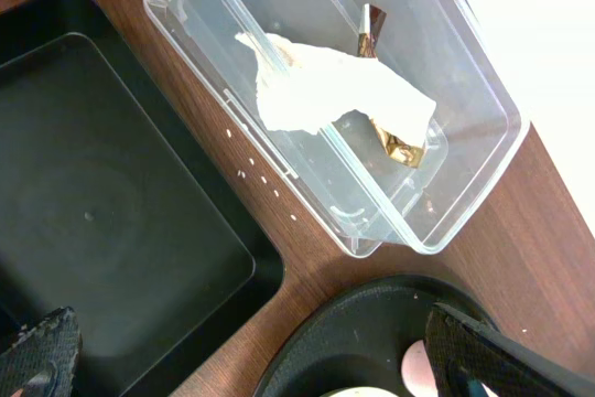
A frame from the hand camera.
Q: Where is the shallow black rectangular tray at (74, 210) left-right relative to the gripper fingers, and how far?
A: 0.138 metres left.
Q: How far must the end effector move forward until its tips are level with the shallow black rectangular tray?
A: 0.170 metres.
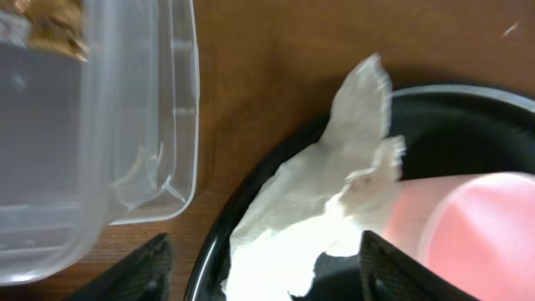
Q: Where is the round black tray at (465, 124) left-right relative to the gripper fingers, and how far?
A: 0.152 metres right.
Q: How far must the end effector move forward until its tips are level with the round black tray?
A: 0.125 metres.
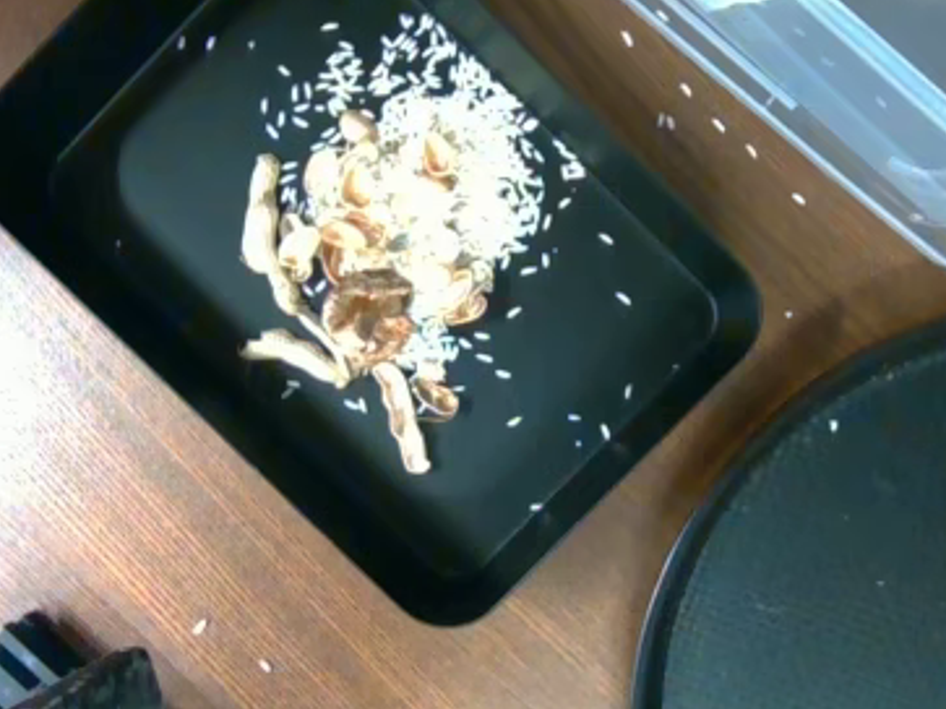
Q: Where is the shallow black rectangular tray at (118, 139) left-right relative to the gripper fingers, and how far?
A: 0.196 metres left.
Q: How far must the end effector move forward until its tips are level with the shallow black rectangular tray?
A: 0.295 metres.
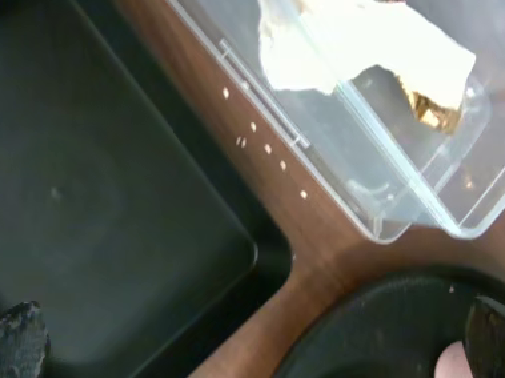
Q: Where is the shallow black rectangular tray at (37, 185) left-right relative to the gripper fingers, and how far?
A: 0.140 metres left.
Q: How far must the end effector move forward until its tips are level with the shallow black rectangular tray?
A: 0.170 metres.
